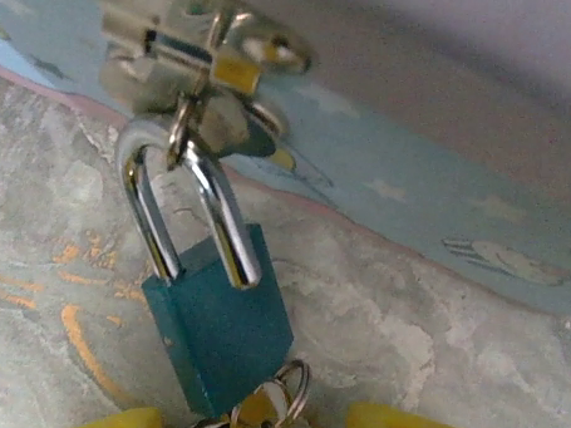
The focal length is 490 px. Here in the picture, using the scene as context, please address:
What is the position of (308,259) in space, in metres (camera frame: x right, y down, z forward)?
(0.004, 0.009, 0.101)

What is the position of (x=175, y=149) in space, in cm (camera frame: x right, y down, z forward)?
(-1.4, -0.8, 6.3)

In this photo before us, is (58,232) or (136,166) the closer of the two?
(136,166)

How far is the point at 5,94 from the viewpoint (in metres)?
0.097

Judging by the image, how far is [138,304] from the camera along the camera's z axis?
0.314 ft

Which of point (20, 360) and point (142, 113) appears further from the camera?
point (20, 360)

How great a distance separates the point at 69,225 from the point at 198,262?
3.3 cm

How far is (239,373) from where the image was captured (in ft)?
0.275

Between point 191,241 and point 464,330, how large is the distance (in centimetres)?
6.0

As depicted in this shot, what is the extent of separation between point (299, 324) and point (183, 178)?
1.49 inches

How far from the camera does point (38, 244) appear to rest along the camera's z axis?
95 mm

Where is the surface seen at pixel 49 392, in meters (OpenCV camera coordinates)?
(-0.047, 0.035, 0.091)

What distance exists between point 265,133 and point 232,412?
5.5 centimetres

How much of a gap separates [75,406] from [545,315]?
0.323ft

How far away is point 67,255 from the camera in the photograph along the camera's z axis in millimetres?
95

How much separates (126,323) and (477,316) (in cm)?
7.2

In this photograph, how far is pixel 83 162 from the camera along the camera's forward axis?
9.8 centimetres

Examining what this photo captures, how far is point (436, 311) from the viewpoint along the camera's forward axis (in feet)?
0.338

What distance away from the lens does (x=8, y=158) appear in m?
0.096

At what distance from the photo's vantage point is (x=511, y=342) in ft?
0.342
